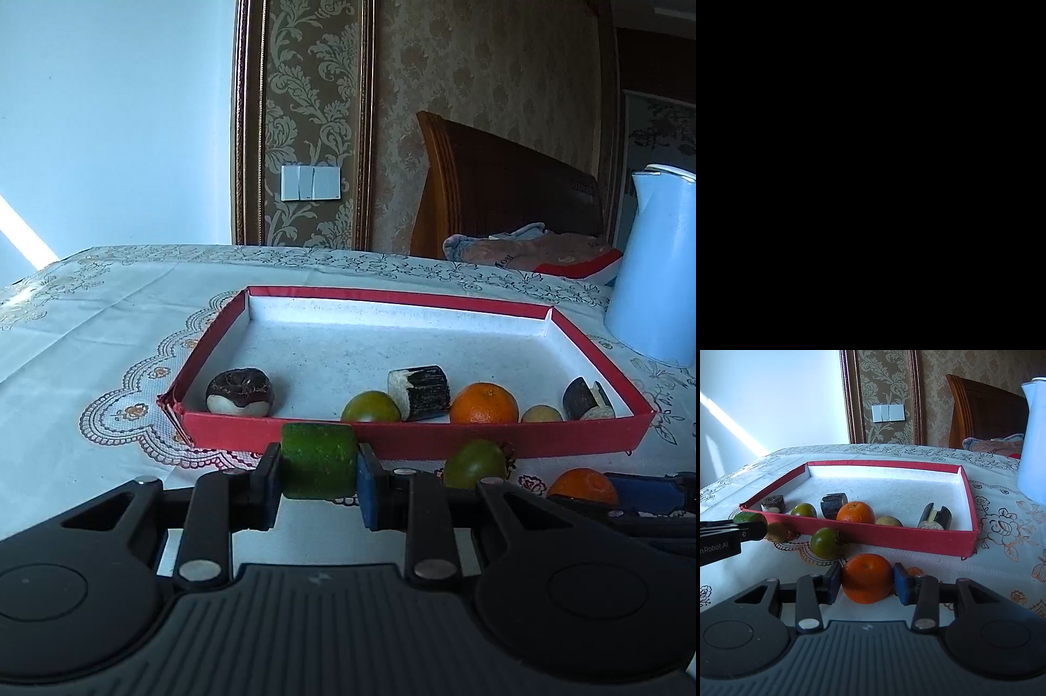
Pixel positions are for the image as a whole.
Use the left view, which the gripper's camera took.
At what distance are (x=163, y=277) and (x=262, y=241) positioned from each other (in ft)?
1.55

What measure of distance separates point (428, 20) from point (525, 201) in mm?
840

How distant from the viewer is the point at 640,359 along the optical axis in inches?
14.53

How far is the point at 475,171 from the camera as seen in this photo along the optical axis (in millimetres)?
1253

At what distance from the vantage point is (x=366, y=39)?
2.859 feet

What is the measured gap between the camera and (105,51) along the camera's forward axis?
575mm

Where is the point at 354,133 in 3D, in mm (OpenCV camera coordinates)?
(28, -582, 983)

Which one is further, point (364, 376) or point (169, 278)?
point (169, 278)

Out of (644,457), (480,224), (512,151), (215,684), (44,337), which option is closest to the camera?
(215,684)

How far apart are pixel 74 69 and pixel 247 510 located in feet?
3.19

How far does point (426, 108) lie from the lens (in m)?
1.16

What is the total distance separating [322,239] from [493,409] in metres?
0.90

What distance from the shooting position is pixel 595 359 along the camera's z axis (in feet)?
1.00

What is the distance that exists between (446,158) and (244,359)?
1.11 m

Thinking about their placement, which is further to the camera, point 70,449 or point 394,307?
point 394,307

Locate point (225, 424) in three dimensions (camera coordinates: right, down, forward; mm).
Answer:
(-66, 41, 205)

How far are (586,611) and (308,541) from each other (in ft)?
0.48

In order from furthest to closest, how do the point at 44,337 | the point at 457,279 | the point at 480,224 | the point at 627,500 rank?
the point at 480,224 > the point at 457,279 > the point at 44,337 > the point at 627,500

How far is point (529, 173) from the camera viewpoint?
1511 millimetres

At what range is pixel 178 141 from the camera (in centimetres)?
76.1

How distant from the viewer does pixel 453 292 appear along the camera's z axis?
509 mm

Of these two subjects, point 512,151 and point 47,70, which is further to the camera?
point 512,151

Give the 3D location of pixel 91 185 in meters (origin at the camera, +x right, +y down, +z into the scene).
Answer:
(-0.556, -0.364, 0.696)
